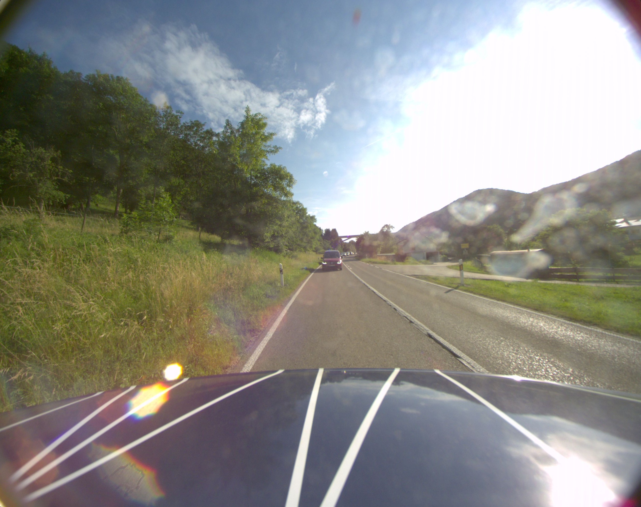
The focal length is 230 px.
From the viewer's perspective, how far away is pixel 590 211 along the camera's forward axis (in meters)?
34.1

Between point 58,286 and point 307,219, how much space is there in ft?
154

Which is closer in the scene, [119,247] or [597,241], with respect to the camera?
[119,247]

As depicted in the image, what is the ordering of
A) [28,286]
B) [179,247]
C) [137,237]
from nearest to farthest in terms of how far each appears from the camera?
[28,286]
[137,237]
[179,247]

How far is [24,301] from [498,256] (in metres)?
26.2

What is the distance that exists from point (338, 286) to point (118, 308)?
27.2 ft

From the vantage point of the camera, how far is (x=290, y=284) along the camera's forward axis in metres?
11.0

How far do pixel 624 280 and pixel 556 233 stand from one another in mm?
25157

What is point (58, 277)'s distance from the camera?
512 cm

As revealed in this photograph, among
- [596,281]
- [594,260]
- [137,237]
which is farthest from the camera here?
[594,260]

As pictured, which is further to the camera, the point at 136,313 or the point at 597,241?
the point at 597,241

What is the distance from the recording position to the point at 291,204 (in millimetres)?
22284

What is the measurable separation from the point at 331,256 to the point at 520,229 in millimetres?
90400

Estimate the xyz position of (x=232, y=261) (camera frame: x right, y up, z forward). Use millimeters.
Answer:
(-5743, -329, 14400)

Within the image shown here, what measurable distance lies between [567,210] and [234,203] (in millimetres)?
49836

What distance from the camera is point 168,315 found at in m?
4.96

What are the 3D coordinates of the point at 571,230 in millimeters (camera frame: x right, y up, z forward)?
(36968, 3704, 33316)

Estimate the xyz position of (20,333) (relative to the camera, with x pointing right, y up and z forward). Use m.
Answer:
(-4.40, -1.14, 3.29)

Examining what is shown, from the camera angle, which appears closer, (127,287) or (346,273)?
(127,287)

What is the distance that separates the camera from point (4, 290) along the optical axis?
3.69m

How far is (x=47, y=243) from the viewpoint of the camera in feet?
19.6

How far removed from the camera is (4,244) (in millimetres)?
5774

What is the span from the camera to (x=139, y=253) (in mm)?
8635
